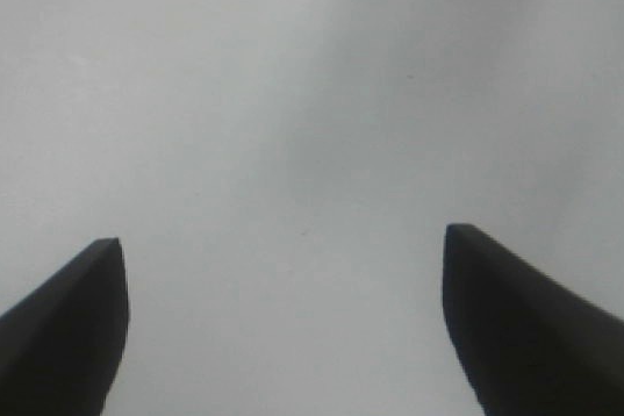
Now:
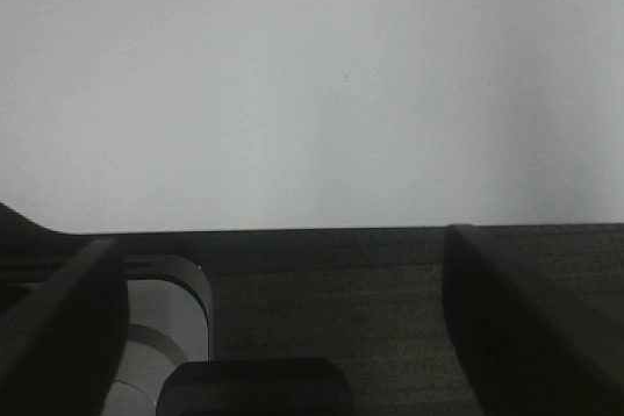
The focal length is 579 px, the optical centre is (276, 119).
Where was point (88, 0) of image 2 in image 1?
[266, 352]
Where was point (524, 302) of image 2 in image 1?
on the gripper
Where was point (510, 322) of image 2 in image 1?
on the gripper
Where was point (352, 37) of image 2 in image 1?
out of view
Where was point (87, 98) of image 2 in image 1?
out of view
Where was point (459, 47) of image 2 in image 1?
out of view
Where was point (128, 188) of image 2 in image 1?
out of view
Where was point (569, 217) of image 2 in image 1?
out of view
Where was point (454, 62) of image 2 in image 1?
out of view
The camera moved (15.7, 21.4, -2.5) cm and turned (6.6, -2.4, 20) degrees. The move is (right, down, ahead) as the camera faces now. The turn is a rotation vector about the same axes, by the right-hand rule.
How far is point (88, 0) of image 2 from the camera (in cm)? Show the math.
In image 1: (266, 352)
Lens distortion: small
Corrected for the turn = (266, 352) rotated by (-6.6, 2.4, -20) degrees = (387, 417)
Disparity in y = 417 - 0 = 417 px
Pixels from centre = 417 - 119 = 298 px
Depth = (focal length * move down - pixels from centre * move ahead) / disparity = (579 * 21.4 - 298 * (-2.5)) / 417 = (12390.6 - (-745)) / 417 = 13135.6 / 417 = 31.5 cm
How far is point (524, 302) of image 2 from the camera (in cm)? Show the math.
In image 1: it moves with the camera, so can't triangulate
Depth: about 8.6 cm
